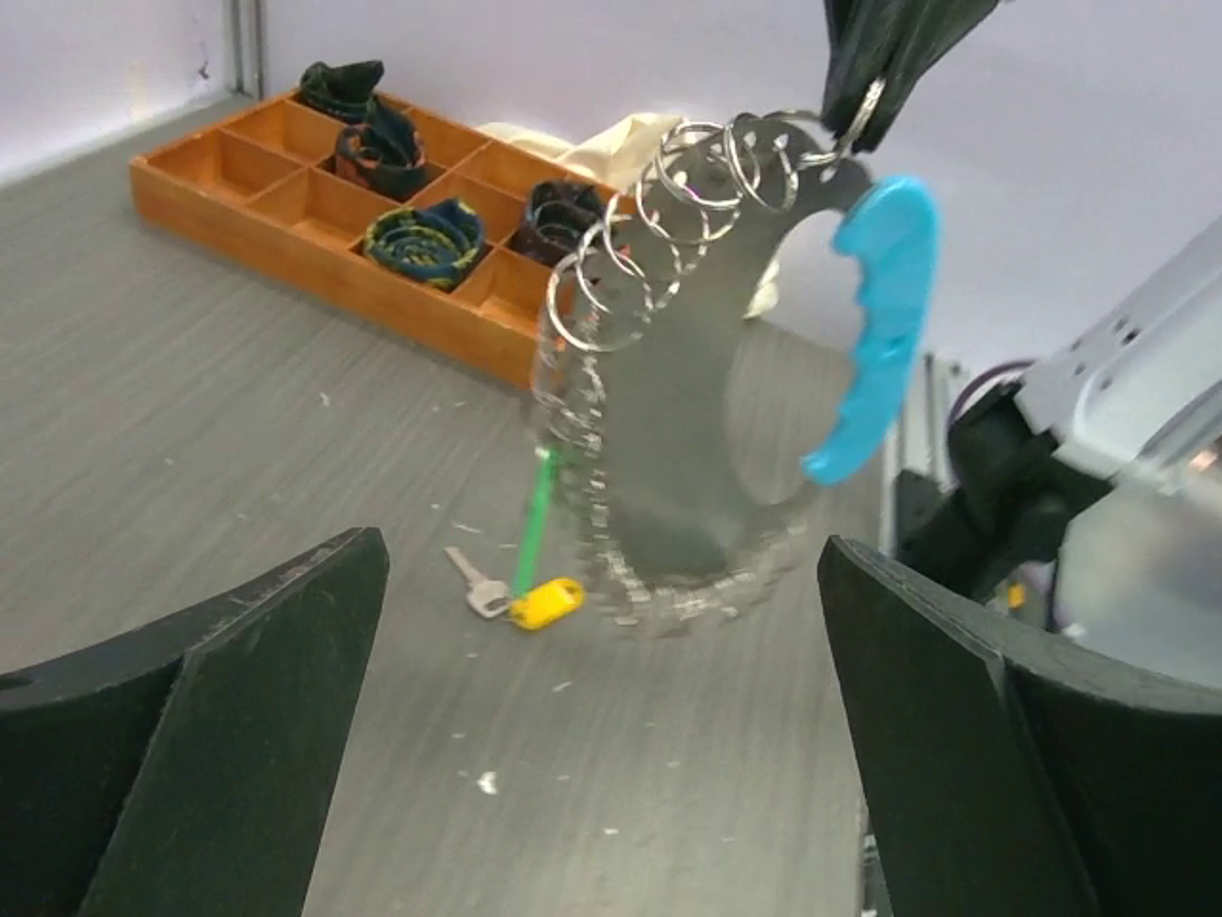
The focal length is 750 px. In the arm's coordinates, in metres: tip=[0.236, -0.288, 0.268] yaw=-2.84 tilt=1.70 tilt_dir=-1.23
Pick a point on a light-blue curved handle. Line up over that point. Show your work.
Light-blue curved handle: at (892, 228)
Going straight down, the gripper lands: below the picture
Error right in the picture ≈ 0.067 m
Error up in the picture ≈ 0.090 m
Picture right, in the arm's axes = (cos(yaw), sin(yaw)) = (cos(-2.84), sin(-2.84)) = (-0.955, -0.297)
Picture up, in the arm's axes = (-sin(yaw), cos(yaw)) = (0.297, -0.955)
Move = error right · picture right + error up · picture up = 0.067 · (-0.955, -0.297) + 0.090 · (0.297, -0.955) = (-0.037, -0.106) m
Target = tip + move = (0.236, -0.288) + (-0.037, -0.106) = (0.199, -0.394) m
Length of the move = √((-0.037)² + (-0.106)²) = 0.112 m
Lined up already (within 0.02 m)? 0.112 ≥ 0.02, so no
